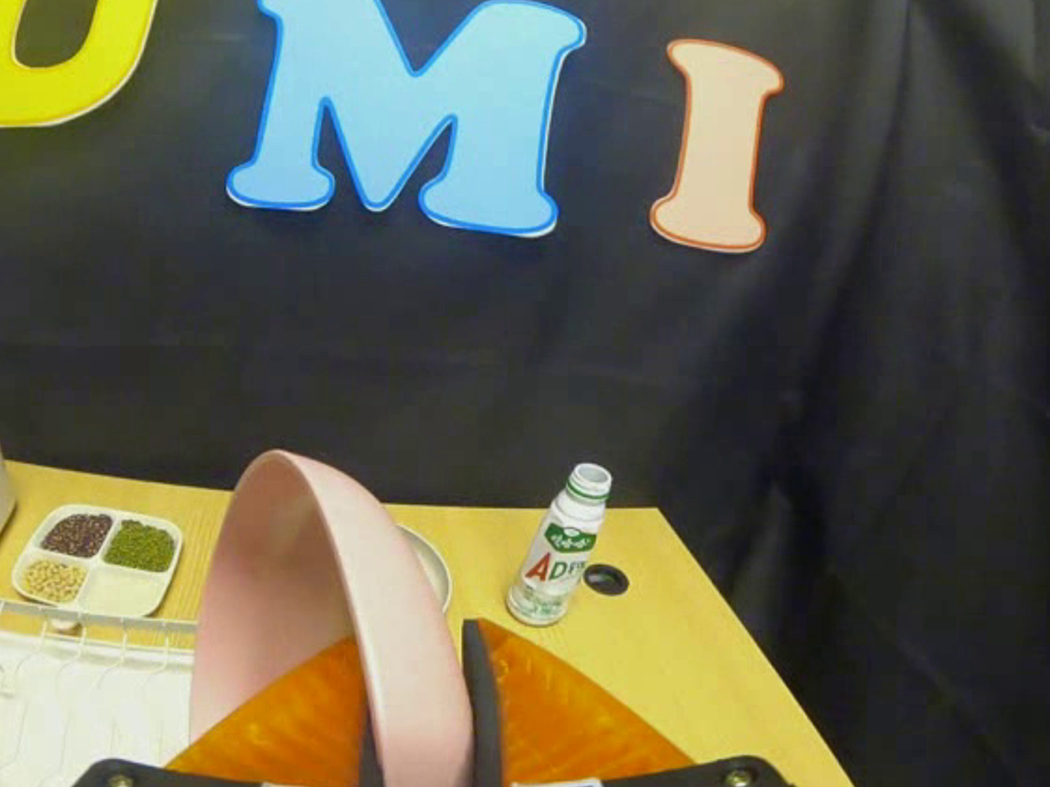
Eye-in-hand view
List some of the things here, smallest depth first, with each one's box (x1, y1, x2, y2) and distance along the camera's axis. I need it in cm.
1. white divided tray: [11, 503, 185, 617]; 47.3 cm
2. white bottle: [506, 464, 611, 626]; 49.9 cm
3. orange letter: [650, 39, 783, 252]; 65.1 cm

